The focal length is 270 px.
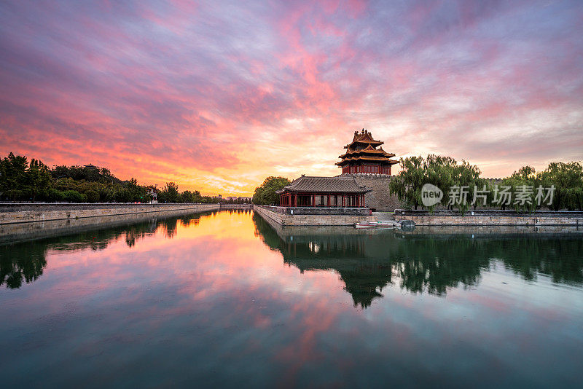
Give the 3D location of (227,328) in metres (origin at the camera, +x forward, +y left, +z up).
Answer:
(6.40, 1.55, -3.24)

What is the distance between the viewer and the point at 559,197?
38.8 meters

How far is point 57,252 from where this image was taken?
15.3 meters

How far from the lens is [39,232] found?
23.9 meters

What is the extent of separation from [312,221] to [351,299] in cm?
2338

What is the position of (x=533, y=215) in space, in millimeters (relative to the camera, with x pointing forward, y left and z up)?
(37781, -34319, -2950)

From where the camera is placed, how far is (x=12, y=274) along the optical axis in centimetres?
1088

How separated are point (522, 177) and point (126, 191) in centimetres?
8325

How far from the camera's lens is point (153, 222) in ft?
126

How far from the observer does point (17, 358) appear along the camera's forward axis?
5137 millimetres

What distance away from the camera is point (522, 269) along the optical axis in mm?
12797

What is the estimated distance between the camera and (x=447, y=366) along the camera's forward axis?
16.5 feet

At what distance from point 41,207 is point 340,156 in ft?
162

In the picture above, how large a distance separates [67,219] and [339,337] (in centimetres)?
4362

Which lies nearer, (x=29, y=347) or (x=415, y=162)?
(x=29, y=347)

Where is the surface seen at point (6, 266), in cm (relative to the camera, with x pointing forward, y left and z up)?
(1209, 1293, -326)

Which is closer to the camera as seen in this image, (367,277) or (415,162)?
(367,277)

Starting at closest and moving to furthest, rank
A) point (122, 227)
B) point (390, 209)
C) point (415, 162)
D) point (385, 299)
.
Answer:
point (385, 299), point (122, 227), point (415, 162), point (390, 209)

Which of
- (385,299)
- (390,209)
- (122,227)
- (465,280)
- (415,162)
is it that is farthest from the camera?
(390,209)

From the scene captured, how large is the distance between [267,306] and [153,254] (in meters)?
10.4

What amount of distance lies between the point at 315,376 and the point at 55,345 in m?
5.47

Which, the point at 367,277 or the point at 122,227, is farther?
the point at 122,227

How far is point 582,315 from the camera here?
7516 mm
